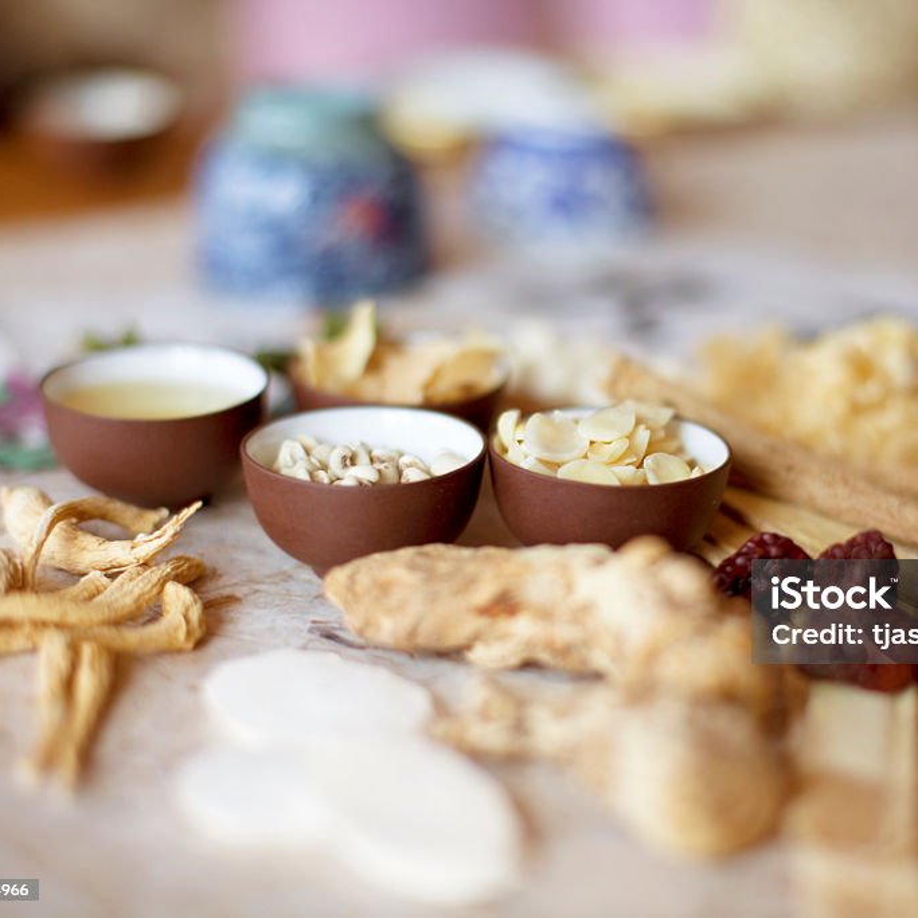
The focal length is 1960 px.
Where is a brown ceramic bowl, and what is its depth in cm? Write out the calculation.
Pixel: (613, 503)
Endpoints: (497, 508), (726, 485)
Span in pixels = sqrt((726 - 497)**2 + (508 - 485)**2) = 230 px
Actual span ~ 5.4 cm
Depth = focal length * actual span / span in pixels = 1960 * 5.4 / 230 = 46.0 cm
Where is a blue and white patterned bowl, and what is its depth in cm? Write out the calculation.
Pixel: (307, 202)
Endpoints: (204, 157), (425, 256)
Span in pixels = sqrt((425 - 204)**2 + (256 - 157)**2) = 242 px
Actual span ~ 8.9 cm
Depth = focal length * actual span / span in pixels = 1960 * 8.9 / 242 = 72.1 cm
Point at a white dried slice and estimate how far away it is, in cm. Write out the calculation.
Pixel: (311, 696)
Endpoints: (203, 694), (429, 702)
Span in pixels = sqrt((429 - 203)**2 + (702 - 694)**2) = 226 px
Actual span ~ 5.0 cm
Depth = focal length * actual span / span in pixels = 1960 * 5.0 / 226 = 43.4 cm
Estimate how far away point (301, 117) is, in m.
0.718
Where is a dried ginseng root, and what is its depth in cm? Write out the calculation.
Pixel: (644, 761)
Endpoints: (452, 714), (782, 803)
Span in pixels = sqrt((782 - 452)**2 + (803 - 714)**2) = 342 px
Actual span ~ 7.0 cm
Depth = focal length * actual span / span in pixels = 1960 * 7.0 / 342 = 40.1 cm
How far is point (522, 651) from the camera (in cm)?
44.3
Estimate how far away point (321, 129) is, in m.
0.716
